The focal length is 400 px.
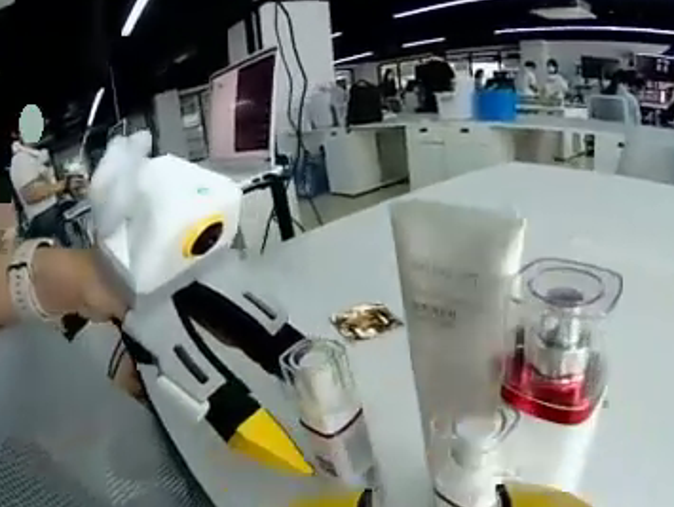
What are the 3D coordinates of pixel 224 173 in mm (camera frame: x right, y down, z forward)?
(-243, -171, 822)

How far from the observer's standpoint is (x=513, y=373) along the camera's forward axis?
13.1 cm

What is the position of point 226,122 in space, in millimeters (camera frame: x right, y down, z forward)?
(-262, -299, 862)

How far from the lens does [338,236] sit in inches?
28.50

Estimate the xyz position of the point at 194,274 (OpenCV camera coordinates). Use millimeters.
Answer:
(-84, 10, 224)

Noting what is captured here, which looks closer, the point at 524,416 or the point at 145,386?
the point at 524,416

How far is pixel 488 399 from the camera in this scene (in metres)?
0.14

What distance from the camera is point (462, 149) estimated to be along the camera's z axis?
9.009 feet

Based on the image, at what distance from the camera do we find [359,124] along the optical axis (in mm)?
3687

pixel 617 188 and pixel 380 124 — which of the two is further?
pixel 380 124

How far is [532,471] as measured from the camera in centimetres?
12.3

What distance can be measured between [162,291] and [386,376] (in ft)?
0.70

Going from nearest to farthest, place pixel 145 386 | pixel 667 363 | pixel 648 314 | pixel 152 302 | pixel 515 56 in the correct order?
pixel 152 302, pixel 667 363, pixel 648 314, pixel 145 386, pixel 515 56

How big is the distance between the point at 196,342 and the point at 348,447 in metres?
0.10

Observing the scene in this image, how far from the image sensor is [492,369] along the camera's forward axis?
0.469 ft

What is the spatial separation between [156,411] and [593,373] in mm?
388

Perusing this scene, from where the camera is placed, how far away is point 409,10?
474.7cm

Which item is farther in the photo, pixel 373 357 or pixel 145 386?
pixel 145 386

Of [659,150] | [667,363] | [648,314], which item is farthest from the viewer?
[659,150]

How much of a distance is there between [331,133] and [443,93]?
1.26 metres

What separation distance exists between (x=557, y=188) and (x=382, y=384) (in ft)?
2.37

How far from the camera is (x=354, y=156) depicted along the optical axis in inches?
147.20

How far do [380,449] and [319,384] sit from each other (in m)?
0.12
